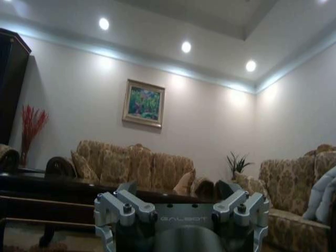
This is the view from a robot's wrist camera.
Input: check: width of the framed painting seen at [143, 103] < 1.1 meters?
Output: yep
